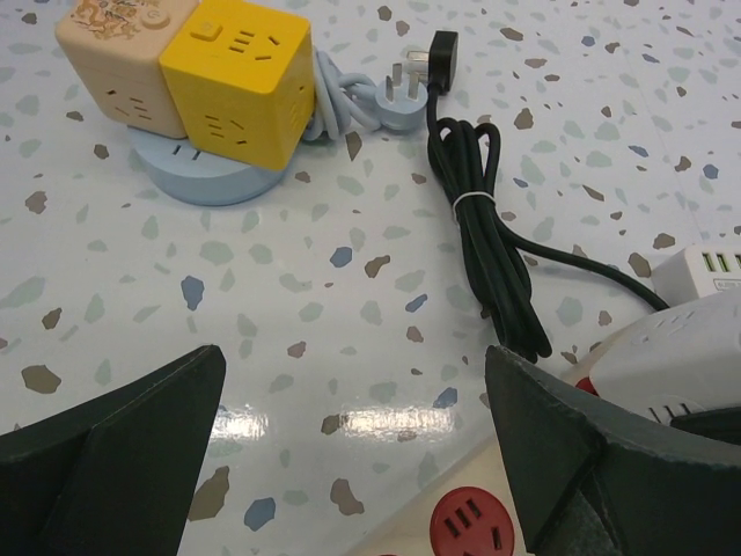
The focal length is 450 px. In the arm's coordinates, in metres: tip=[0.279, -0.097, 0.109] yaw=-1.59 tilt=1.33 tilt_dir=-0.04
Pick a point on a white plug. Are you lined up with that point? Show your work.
White plug: pixel (400, 95)
Spot straight below the gripper: (345, 417)
Error right in the picture ~ 0.030 m
Error up in the picture ~ 0.210 m
Picture right, in the arm's axes = (cos(yaw), sin(yaw)) = (cos(-1.59), sin(-1.59)) = (-0.019, -1.000)
Picture up, in the arm's axes = (-sin(yaw), cos(yaw)) = (1.000, -0.019)
Move = error right * picture right + error up * picture up = 0.030 * (-0.019, -1.000) + 0.210 * (1.000, -0.019) = (0.209, -0.034) m
Target = tip + move = (0.279, -0.097) + (0.209, -0.034) = (0.488, -0.131) m
Length of the move = sqrt(0.209**2 + (-0.034)**2) = 0.212 m
Lined up (within 0.02 m)? 0.212 >= 0.02, so no
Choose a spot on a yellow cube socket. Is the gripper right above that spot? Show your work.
Yellow cube socket: pixel (237, 64)
Spot straight below the gripper: (345, 417)
Error right in the picture ~ -0.059 m
Error up in the picture ~ 0.147 m
Picture right, in the arm's axes = (cos(yaw), sin(yaw)) = (cos(-1.59), sin(-1.59)) = (-0.019, -1.000)
Picture up, in the arm's axes = (-sin(yaw), cos(yaw)) = (1.000, -0.019)
Move = error right * picture right + error up * picture up = -0.059 * (-0.019, -1.000) + 0.147 * (1.000, -0.019) = (0.148, 0.056) m
Target = tip + move = (0.279, -0.097) + (0.148, 0.056) = (0.427, -0.041) m
Length of the move = sqrt(0.148**2 + 0.056**2) = 0.158 m
Lined up (within 0.02 m)? 0.158 >= 0.02, so no
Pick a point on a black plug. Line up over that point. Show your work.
Black plug: pixel (441, 60)
Spot straight below the gripper: (345, 417)
Error right in the picture ~ 0.060 m
Error up in the picture ~ 0.242 m
Picture right, in the arm's axes = (cos(yaw), sin(yaw)) = (cos(-1.59), sin(-1.59)) = (-0.019, -1.000)
Picture up, in the arm's axes = (-sin(yaw), cos(yaw)) = (1.000, -0.019)
Move = error right * picture right + error up * picture up = 0.060 * (-0.019, -1.000) + 0.242 * (1.000, -0.019) = (0.241, -0.065) m
Target = tip + move = (0.279, -0.097) + (0.241, -0.065) = (0.520, -0.162) m
Length of the move = sqrt(0.241**2 + (-0.065)**2) = 0.250 m
Lined up before moving (within 0.02 m)? 0.250 >= 0.02, so no
